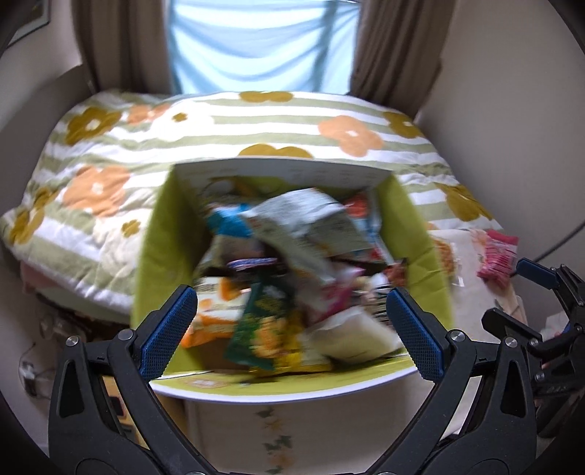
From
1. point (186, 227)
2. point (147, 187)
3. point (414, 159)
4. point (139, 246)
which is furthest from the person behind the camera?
point (414, 159)

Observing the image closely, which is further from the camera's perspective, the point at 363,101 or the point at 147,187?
the point at 363,101

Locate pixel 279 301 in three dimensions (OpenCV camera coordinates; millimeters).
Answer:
(-15, 86, 240)

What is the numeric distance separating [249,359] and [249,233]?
14.9 centimetres

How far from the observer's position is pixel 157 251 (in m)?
0.225

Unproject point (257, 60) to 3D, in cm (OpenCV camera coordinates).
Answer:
(-22.0, -102.7, 112.9)

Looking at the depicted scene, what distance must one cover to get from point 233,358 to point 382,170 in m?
0.318

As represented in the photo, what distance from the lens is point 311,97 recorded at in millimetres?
1093

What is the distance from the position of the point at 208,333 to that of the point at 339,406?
21.3 cm

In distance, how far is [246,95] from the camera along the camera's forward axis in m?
1.039

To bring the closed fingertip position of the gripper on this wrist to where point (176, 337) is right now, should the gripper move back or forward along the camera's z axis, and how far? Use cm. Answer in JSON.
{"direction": "back", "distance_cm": 5.1}

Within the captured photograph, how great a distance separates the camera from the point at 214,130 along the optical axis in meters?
0.874

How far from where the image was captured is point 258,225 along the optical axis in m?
0.241

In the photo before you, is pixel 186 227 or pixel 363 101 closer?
pixel 186 227

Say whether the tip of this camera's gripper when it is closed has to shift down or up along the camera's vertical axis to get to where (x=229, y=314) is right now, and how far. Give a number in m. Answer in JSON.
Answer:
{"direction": "down", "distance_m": 0.062}

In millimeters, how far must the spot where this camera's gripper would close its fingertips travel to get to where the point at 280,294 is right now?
125

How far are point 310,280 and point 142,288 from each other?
0.182 m

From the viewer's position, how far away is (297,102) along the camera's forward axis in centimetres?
104.6

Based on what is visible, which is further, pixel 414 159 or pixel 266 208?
pixel 414 159

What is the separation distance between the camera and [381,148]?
94.0cm

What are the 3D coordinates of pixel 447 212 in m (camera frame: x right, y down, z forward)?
(0.570, -0.046, 0.685)

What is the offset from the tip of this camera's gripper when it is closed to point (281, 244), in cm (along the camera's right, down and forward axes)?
(-1.0, -1.5, 9.7)

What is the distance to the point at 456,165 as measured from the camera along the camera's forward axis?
1.012m

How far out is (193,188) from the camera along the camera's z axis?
31.0 cm

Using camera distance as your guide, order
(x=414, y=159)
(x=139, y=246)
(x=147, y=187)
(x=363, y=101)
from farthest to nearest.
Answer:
(x=363, y=101)
(x=414, y=159)
(x=147, y=187)
(x=139, y=246)

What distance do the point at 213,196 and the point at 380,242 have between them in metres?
0.250

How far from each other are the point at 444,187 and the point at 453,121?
57.4cm
